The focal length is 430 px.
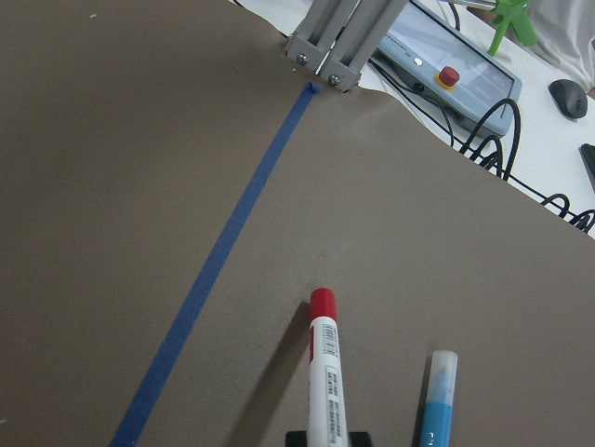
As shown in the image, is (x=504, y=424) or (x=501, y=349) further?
(x=501, y=349)

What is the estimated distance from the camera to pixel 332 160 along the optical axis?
0.340 meters

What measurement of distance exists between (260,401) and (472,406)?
0.145m

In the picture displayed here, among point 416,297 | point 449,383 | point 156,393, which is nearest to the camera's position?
point 156,393

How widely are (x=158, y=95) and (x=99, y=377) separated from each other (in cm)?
18.9

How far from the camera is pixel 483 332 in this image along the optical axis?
314 millimetres

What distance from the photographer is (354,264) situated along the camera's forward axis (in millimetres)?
295

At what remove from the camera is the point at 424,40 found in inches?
28.12

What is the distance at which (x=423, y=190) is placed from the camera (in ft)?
1.217

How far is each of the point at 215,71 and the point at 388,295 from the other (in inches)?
8.41

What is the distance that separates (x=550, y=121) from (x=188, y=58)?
0.769 metres

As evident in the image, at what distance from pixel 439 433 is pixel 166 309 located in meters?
0.166

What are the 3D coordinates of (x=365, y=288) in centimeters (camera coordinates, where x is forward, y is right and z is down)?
(28.9, 4.6, 4.2)

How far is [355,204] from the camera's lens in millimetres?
326

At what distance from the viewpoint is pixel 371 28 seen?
341mm

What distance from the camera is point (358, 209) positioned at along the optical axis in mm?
325

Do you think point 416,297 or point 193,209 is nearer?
point 193,209

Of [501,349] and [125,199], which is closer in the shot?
[125,199]

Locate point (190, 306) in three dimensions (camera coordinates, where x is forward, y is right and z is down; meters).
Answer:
(0.231, -0.057, 0.044)

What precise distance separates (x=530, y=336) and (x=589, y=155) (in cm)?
63.1

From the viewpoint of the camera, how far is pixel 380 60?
2.171 ft

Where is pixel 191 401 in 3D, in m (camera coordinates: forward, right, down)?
(0.207, -0.051, 0.085)

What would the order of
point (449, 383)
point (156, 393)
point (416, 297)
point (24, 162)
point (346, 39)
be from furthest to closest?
point (346, 39) > point (416, 297) > point (449, 383) > point (24, 162) > point (156, 393)
